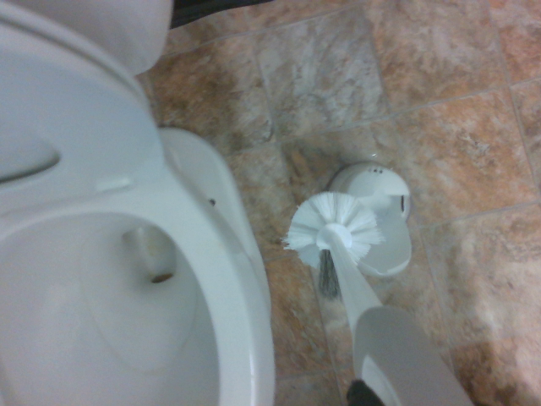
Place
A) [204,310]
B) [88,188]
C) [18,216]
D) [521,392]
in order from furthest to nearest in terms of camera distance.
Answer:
[521,392] > [204,310] > [18,216] > [88,188]

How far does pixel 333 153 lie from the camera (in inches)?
34.84

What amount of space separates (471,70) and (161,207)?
1.946 ft

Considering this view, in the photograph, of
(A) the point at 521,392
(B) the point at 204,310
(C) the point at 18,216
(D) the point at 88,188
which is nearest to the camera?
(D) the point at 88,188

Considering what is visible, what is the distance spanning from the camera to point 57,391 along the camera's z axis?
661mm

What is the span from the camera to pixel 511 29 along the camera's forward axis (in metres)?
0.855

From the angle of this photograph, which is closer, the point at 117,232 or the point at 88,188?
the point at 88,188

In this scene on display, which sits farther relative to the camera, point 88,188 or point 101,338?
point 101,338

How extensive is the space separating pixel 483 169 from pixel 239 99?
1.407 feet

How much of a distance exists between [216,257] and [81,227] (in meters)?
0.253

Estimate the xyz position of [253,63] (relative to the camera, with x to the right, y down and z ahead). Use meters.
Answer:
(-0.033, -0.236, 0.903)

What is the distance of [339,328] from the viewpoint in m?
0.874

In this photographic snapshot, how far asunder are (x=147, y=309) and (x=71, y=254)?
0.133 meters

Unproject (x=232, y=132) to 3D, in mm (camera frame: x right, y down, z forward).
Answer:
(-69, -115, 906)

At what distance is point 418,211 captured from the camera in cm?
86.4

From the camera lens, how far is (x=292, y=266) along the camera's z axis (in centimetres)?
88.6

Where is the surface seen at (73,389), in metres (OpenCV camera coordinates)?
(-0.258, 0.250, 0.674)

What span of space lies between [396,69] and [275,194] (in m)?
0.296

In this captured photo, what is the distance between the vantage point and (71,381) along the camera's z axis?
2.218ft

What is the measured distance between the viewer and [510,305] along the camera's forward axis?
842 mm

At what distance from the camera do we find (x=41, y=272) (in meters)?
0.670

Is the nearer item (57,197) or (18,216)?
(57,197)

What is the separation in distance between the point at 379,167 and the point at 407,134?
0.180 metres
